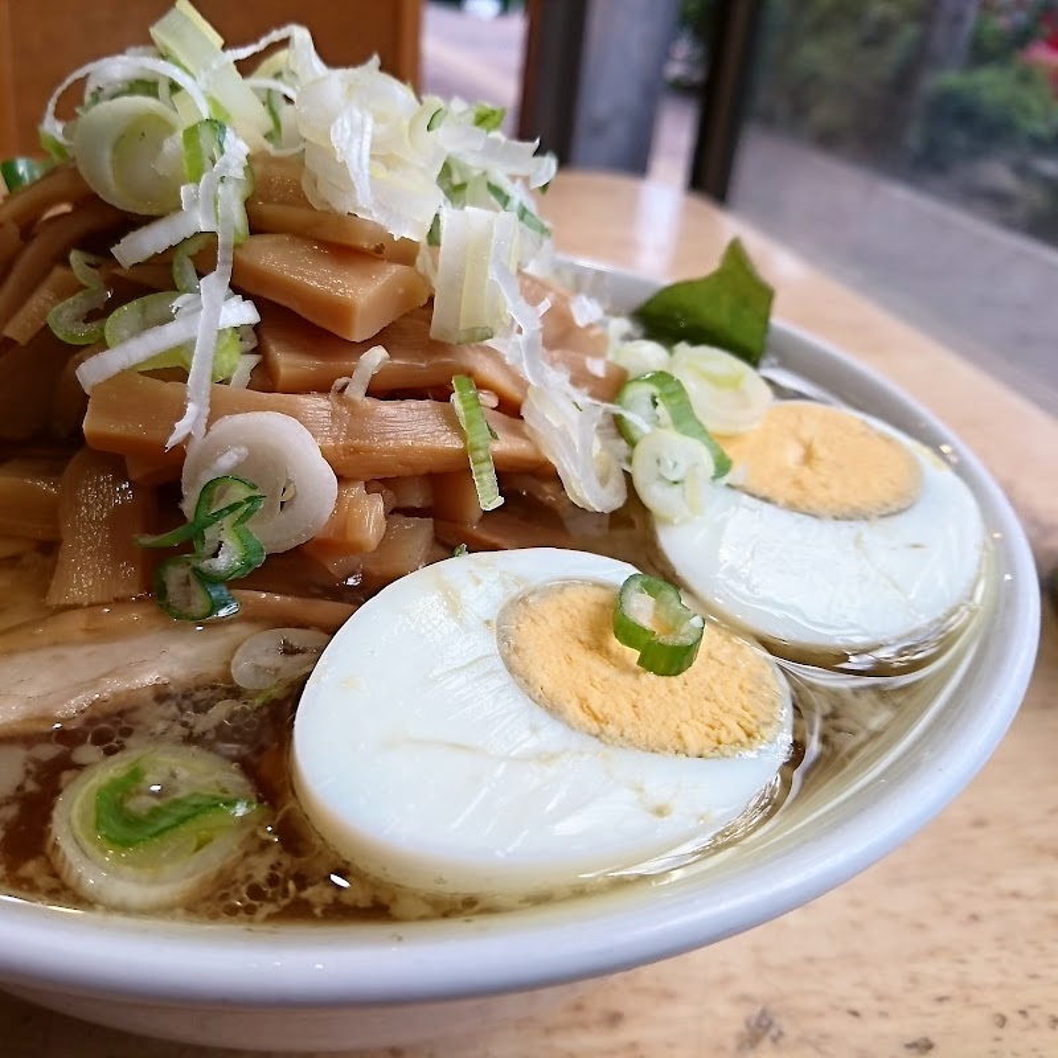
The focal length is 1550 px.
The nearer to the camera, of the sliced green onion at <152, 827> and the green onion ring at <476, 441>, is the sliced green onion.
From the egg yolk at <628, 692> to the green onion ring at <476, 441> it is 0.037 metres.
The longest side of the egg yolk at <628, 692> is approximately 0.031 metres.
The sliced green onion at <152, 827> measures 0.020 metres across.
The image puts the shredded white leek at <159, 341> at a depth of 0.169 metres.
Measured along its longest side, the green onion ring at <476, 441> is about 0.016 metres.
